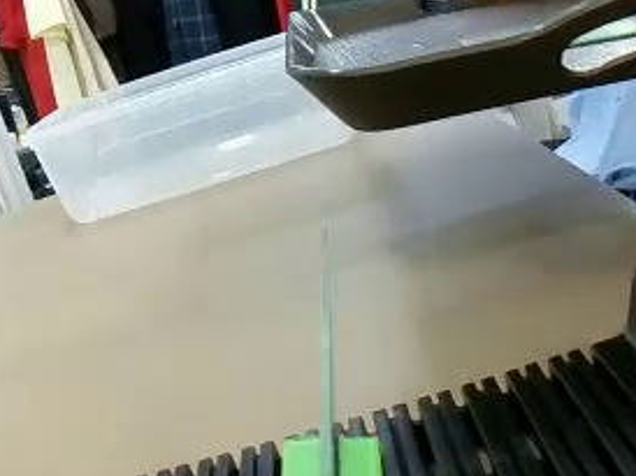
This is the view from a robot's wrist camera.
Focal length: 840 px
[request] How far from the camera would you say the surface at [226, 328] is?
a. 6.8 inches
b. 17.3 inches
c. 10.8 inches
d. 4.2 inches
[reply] b
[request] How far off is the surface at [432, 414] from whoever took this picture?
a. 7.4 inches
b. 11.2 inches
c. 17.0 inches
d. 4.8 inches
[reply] b
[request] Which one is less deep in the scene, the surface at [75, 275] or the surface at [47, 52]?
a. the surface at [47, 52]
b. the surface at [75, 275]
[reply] b
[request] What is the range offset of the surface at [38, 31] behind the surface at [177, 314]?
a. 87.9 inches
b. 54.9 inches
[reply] b
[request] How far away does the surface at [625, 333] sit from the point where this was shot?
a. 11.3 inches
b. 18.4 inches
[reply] a
